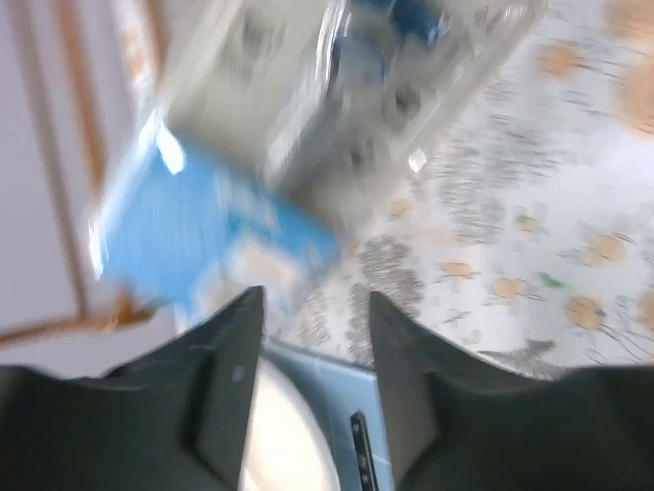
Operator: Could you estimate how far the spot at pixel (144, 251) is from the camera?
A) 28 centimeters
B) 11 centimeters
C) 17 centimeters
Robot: C) 17 centimeters
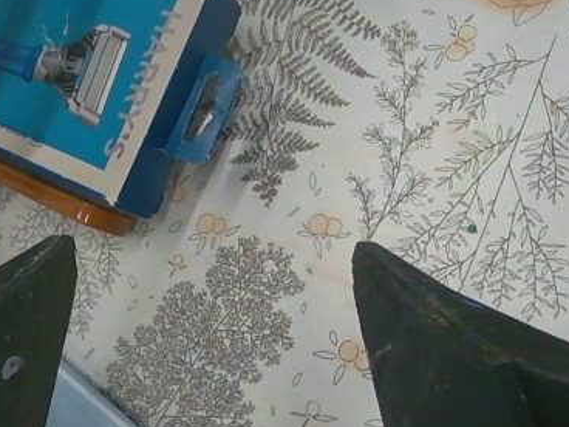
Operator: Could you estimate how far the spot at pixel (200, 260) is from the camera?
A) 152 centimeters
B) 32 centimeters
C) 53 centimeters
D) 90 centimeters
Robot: B) 32 centimeters
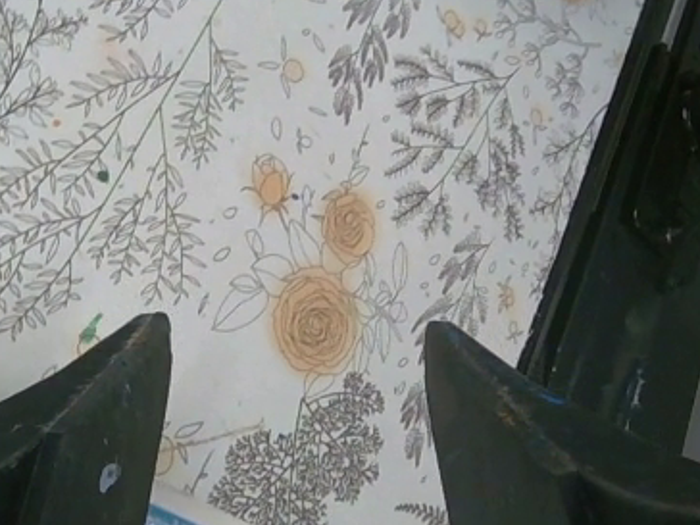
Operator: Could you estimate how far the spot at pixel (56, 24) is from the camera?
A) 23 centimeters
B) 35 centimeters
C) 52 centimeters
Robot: A) 23 centimeters
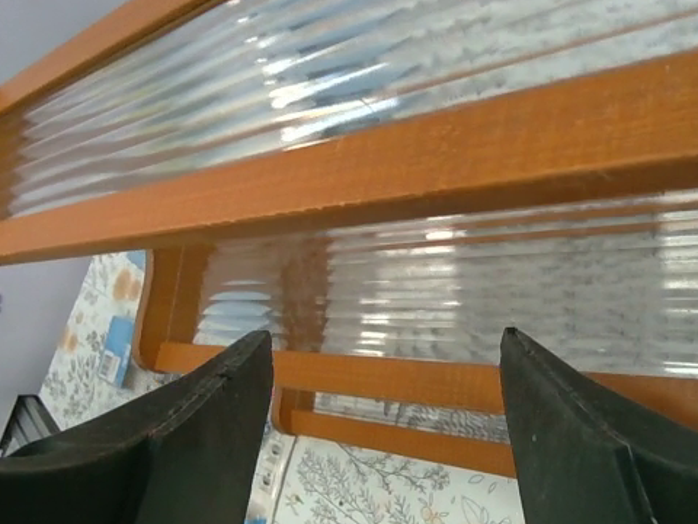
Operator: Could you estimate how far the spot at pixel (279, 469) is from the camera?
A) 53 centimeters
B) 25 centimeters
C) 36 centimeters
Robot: A) 53 centimeters
